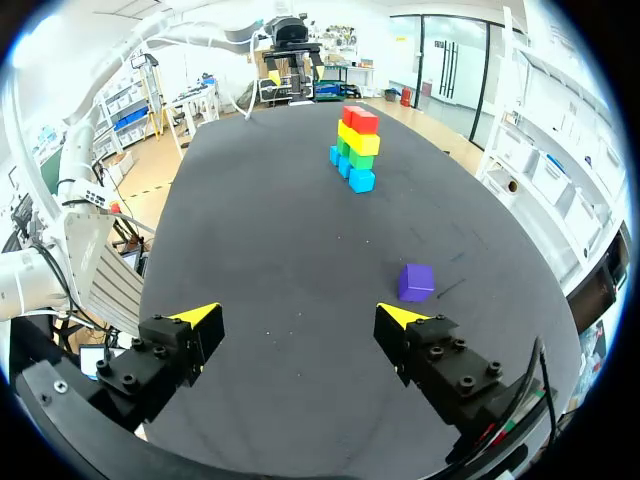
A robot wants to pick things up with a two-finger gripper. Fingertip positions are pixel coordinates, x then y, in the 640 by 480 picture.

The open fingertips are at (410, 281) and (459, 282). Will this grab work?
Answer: No

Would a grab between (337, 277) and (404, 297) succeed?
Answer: No

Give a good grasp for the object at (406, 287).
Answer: [[383, 295], [440, 297]]

